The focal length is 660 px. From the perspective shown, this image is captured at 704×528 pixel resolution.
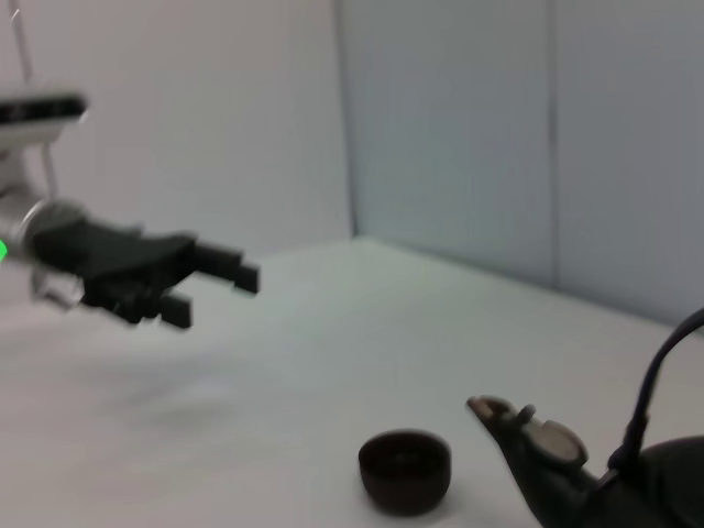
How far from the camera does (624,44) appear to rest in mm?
585

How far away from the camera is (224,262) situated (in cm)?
46.2

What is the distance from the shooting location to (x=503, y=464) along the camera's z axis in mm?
392

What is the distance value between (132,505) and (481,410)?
0.23 m

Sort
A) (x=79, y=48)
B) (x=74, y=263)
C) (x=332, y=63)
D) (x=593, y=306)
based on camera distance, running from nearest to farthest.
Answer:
(x=74, y=263), (x=593, y=306), (x=79, y=48), (x=332, y=63)

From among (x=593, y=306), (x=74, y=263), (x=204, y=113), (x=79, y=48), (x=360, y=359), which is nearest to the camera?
(x=74, y=263)

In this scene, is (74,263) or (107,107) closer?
(74,263)

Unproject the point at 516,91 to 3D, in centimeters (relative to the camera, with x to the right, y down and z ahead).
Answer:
(16.4, -18.2, 70.0)

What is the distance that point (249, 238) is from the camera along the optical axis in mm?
927

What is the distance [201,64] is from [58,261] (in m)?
0.47

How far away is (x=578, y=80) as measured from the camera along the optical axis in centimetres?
63.4

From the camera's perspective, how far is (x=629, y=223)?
62.0 cm

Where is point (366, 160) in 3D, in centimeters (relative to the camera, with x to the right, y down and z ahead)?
(1.1, -15.3, 96.5)

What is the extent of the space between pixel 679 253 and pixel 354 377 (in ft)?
1.00

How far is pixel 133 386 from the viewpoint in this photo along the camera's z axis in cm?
53.0

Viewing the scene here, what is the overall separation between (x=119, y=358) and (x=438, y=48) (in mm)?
494

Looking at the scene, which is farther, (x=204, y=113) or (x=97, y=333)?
(x=204, y=113)

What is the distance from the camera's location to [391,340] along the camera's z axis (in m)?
0.59

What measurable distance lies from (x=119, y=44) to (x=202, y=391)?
1.546 ft

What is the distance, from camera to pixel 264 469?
1.324 feet

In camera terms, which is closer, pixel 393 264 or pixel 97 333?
pixel 97 333

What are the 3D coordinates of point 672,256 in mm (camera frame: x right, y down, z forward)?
(274, -8, 589)

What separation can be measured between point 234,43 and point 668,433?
0.69 meters
